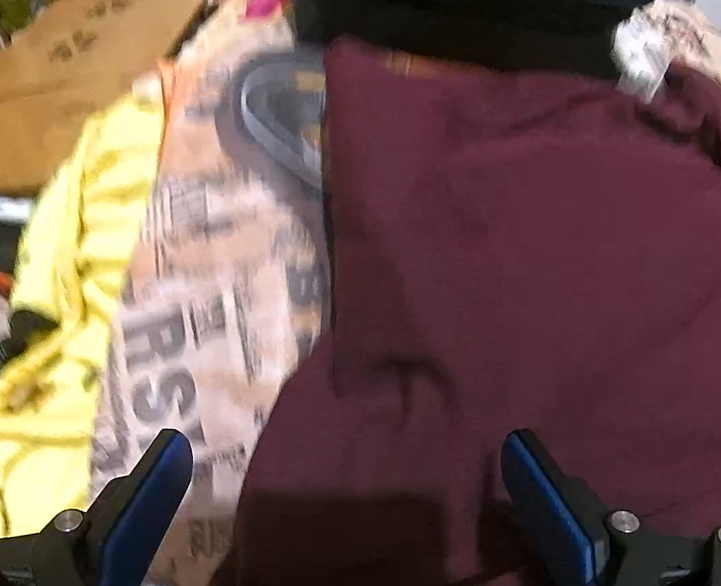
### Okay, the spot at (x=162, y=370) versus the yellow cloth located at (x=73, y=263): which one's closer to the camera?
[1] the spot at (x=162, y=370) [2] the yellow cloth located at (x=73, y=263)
1

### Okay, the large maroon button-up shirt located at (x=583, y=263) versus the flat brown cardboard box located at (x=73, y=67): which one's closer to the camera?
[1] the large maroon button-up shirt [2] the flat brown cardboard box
1

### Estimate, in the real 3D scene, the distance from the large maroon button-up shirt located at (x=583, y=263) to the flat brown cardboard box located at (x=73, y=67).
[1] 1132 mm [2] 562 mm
2

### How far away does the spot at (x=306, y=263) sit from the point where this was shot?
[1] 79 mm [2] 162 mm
2

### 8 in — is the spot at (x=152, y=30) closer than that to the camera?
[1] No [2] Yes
1

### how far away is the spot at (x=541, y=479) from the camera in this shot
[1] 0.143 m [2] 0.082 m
2

